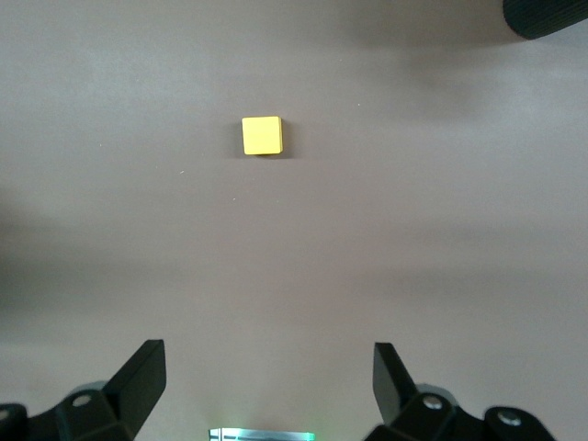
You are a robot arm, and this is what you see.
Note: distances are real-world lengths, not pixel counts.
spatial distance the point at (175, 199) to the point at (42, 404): 48.3cm
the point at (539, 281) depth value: 56.3cm
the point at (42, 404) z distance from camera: 65.8cm
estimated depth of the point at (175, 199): 55.7cm
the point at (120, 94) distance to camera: 52.3cm
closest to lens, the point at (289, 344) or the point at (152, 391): The point at (152, 391)
